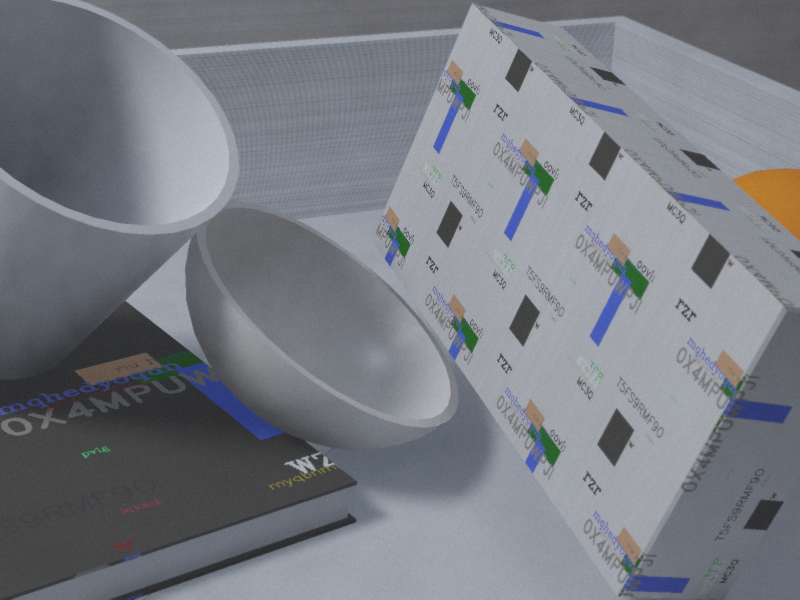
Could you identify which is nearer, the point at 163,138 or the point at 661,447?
the point at 661,447

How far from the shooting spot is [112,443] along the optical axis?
41.2cm

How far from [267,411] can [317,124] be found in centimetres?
22.2

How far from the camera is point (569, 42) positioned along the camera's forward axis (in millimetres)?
451

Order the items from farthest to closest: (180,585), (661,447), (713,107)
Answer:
(713,107), (180,585), (661,447)

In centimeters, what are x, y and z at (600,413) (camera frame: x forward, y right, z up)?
(37.0, 5.0, -2.8)

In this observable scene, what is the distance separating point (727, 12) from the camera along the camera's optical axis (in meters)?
1.029

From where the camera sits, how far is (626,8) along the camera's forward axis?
1004mm

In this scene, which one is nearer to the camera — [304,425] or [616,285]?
[616,285]

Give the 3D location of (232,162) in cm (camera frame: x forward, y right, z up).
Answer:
(40.8, -4.6, 3.8)

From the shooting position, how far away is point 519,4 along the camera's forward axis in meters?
0.979

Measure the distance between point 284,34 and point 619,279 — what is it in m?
0.603

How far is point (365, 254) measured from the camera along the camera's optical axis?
0.579m

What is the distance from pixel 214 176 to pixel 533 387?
0.343ft

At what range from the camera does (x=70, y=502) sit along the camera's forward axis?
15.09 inches

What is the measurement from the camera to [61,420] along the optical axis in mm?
423

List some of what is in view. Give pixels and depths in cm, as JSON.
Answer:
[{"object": "bowl", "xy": [315, 330], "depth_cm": 46.4}]

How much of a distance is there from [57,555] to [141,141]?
0.131m
